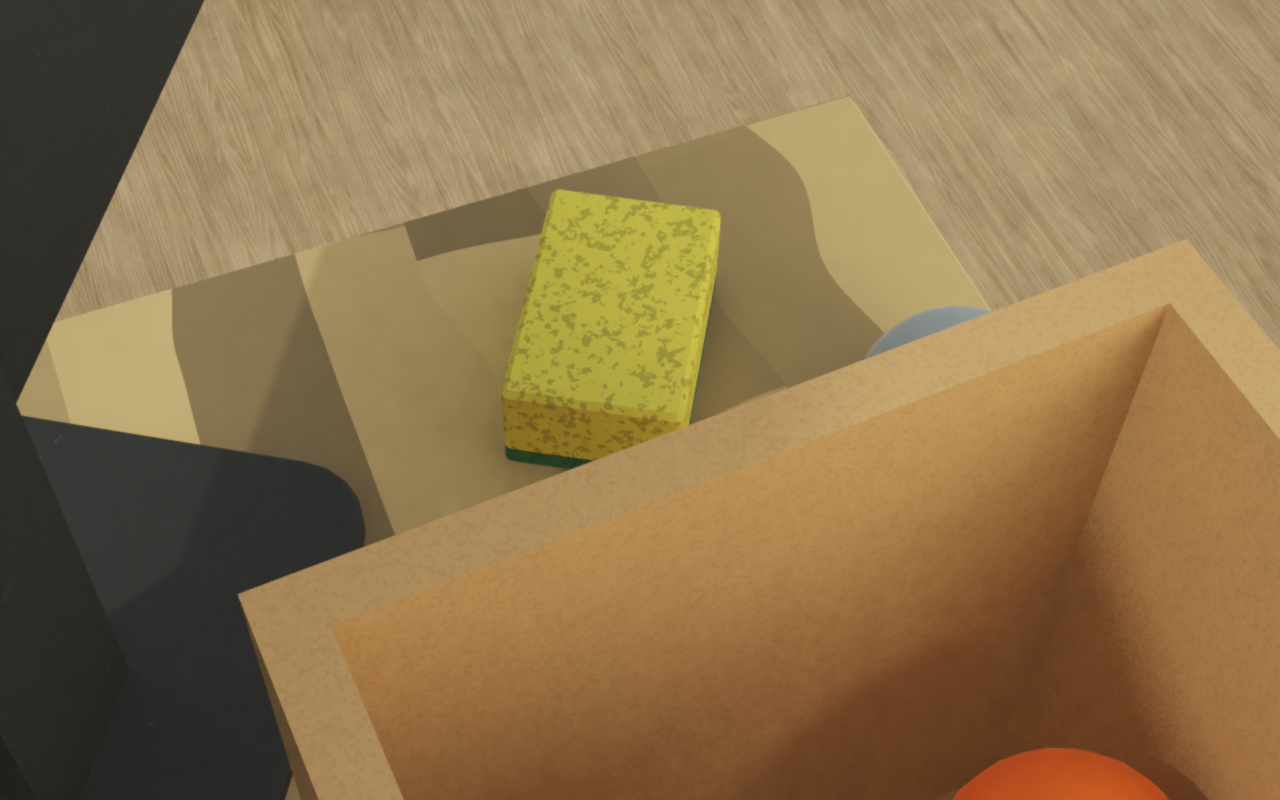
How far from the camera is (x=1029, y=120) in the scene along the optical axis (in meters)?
1.85

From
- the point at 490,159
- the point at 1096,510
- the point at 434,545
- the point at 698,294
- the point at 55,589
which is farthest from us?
the point at 490,159

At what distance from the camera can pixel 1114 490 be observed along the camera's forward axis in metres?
0.42

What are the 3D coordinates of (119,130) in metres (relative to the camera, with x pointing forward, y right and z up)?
(0.555, -0.152, 0.079)

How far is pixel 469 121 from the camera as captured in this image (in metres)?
1.84

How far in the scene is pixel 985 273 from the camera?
1.74 m

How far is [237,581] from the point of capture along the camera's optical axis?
0.58m

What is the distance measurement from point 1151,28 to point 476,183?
0.71 metres

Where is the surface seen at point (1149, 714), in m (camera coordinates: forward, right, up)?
(0.442, 0.119, -0.073)

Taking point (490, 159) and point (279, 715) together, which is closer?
point (279, 715)

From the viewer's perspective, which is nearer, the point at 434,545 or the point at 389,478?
the point at 434,545

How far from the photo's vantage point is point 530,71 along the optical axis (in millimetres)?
1881

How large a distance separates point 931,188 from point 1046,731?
1.34 m

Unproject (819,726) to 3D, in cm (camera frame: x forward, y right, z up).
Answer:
(46.4, 4.4, -8.0)

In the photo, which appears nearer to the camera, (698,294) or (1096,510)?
(1096,510)

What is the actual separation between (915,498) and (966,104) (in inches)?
60.21

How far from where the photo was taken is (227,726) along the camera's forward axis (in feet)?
1.79

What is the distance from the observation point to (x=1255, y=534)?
1.227 feet

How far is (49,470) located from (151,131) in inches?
50.78

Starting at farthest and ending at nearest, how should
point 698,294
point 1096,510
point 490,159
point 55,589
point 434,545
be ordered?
1. point 490,159
2. point 698,294
3. point 55,589
4. point 1096,510
5. point 434,545

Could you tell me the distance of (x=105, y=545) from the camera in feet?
1.91

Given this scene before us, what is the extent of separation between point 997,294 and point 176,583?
1248mm

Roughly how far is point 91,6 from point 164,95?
4.532 feet
